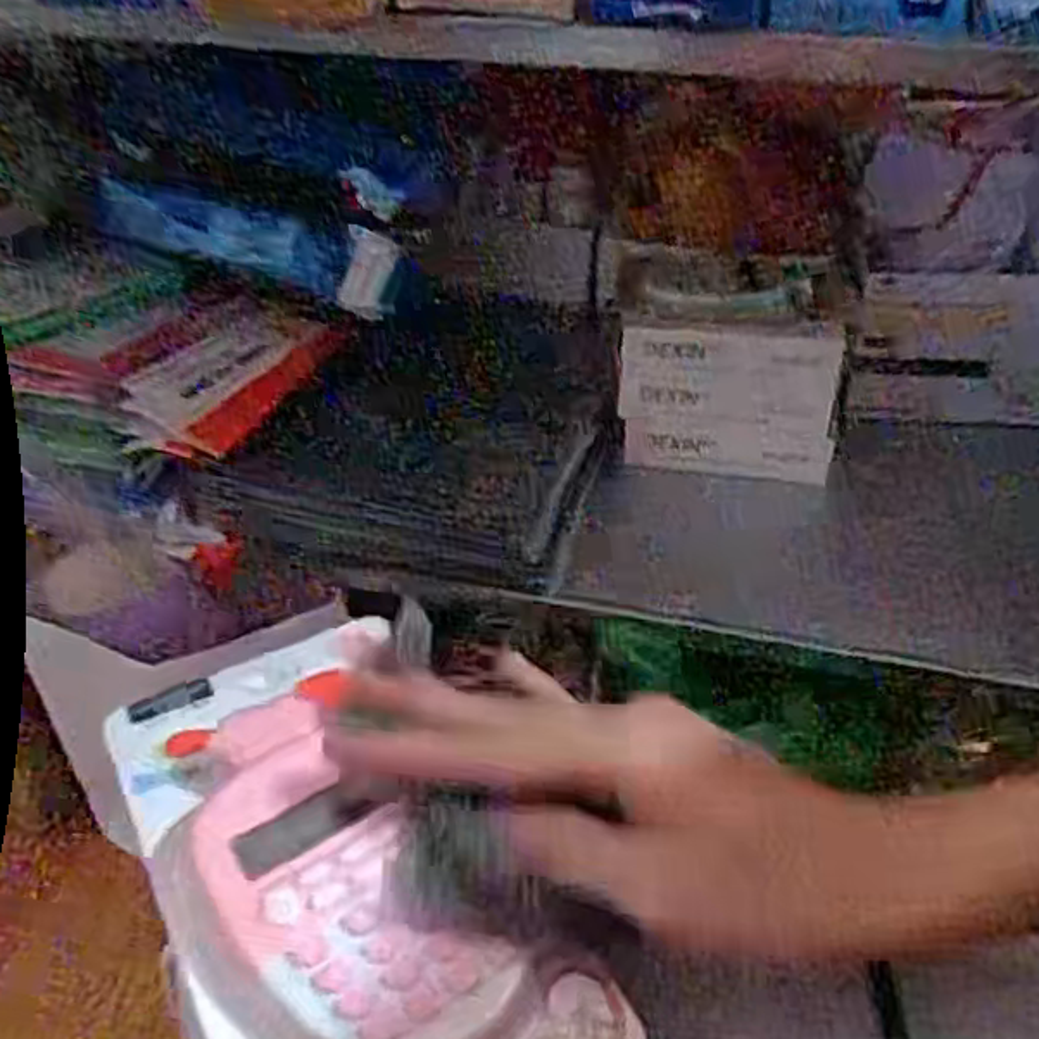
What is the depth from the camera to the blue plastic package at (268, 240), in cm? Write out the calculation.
Opposite edges: (98, 185), (400, 284)
Real size parallel to the image plane ≈ 22.6 cm
Apparent size = √((400 − 98)² + (284 − 185)²) = 318 px
Focal length ≈ 1100 px
Distance = focal length × real size ÷ apparent size = 1100 × 22.6 ÷ 318 = 78.2 cm
